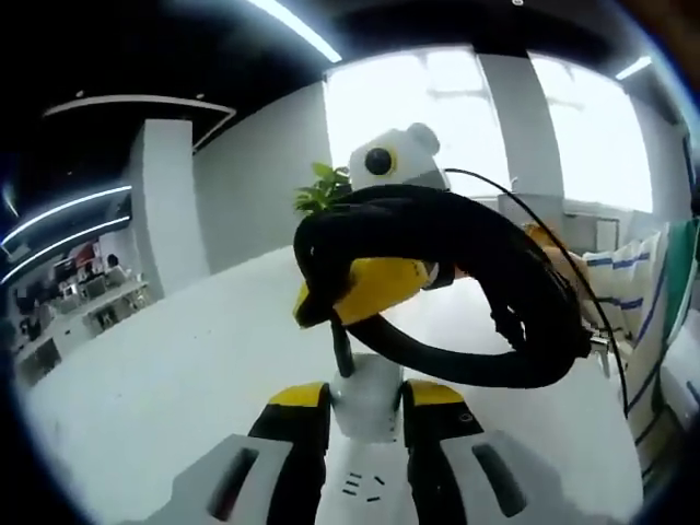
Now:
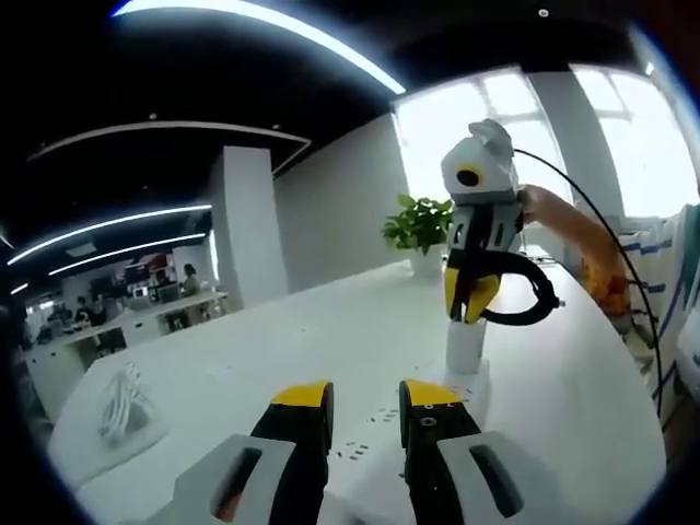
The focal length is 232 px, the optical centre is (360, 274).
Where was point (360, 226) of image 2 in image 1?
[280, 200]
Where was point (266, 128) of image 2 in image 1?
[189, 98]
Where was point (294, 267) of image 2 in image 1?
[215, 246]
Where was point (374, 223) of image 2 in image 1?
[295, 196]
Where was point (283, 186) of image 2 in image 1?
[204, 161]
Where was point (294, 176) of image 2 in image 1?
[215, 150]
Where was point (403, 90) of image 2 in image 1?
[339, 58]
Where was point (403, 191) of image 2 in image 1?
[323, 162]
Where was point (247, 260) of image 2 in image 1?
[165, 244]
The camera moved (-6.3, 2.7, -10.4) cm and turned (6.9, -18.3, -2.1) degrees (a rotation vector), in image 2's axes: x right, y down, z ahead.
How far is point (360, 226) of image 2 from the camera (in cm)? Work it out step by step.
In image 1: (280, 200)
Lens distortion: too large to triangulate
Depth ~ 275.9 cm
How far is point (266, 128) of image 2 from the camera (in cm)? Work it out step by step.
In image 1: (189, 98)
Lens distortion: too large to triangulate
Depth ~ 223.4 cm
